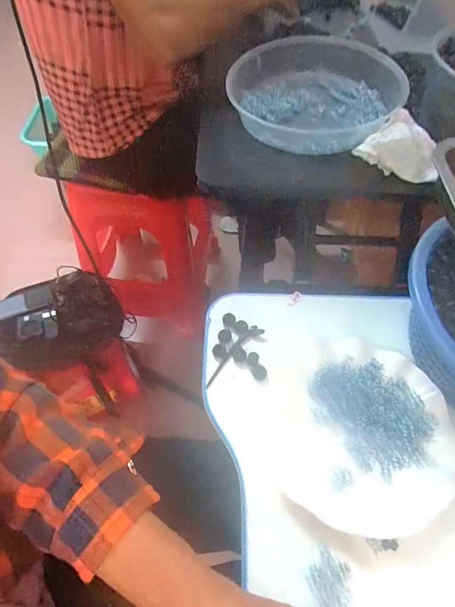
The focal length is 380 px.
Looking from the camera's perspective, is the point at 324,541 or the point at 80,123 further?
the point at 80,123

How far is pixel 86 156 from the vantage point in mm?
771

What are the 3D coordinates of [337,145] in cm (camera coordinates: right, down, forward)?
(14.1, -20.2, 49.0)

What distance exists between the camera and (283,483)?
1.170 feet

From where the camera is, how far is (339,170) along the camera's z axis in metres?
0.534

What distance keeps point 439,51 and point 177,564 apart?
61.8 centimetres

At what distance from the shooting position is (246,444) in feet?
1.252

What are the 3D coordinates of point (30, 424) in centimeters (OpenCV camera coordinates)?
(-15.3, 9.4, 29.5)

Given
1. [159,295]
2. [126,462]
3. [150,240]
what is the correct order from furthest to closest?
1. [150,240]
2. [159,295]
3. [126,462]

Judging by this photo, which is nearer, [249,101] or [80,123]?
[249,101]

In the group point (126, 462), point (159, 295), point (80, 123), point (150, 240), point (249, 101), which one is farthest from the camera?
point (150, 240)

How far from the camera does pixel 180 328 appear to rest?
1.162 meters

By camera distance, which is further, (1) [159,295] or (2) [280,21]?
(1) [159,295]

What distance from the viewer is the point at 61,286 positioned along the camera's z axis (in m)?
0.804

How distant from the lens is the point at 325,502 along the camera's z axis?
343mm

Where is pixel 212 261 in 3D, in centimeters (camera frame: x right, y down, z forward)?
(-5.3, -14.9, 135.9)

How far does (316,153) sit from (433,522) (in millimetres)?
426

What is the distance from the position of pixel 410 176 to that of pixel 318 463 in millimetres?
354

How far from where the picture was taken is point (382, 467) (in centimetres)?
36.0

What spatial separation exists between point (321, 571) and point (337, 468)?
8.4 cm

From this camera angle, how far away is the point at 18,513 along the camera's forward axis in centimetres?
27.5

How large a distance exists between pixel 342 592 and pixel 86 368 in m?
0.637

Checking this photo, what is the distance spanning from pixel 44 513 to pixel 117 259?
3.925 ft
